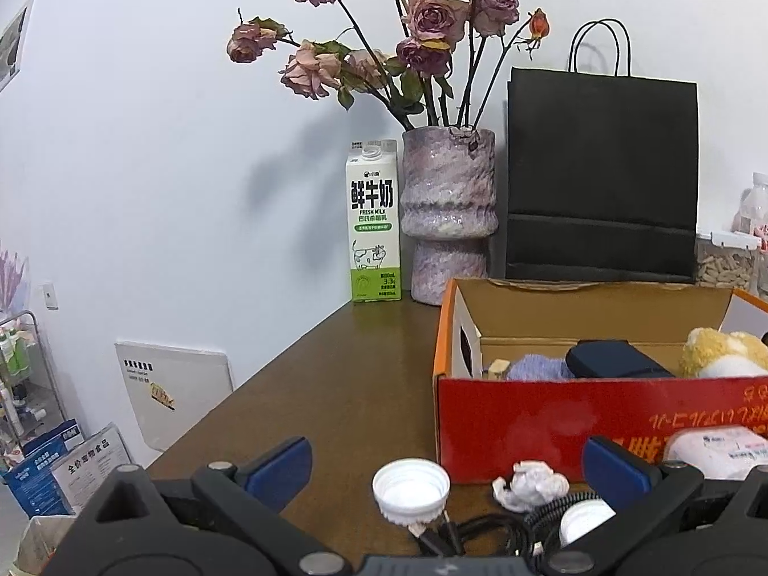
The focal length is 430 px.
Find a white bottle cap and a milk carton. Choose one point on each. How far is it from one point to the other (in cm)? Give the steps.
White bottle cap: at (411, 489), depth: about 21.3 cm
Milk carton: at (373, 195), depth: about 56.4 cm
Gap in the image plane: about 28.6 cm
Depth gap = 56.4 - 21.3 = 35.1 cm
Straight-line distance = sqrt(gap in the image plane^2 + depth gap^2) = sqrt(28.6^2 + 35.1^2) = 45.3 cm
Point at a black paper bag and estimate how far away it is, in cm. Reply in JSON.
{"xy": [601, 151], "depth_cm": 48.3}
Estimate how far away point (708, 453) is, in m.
0.178
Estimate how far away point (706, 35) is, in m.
0.463
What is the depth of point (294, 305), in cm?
75.8
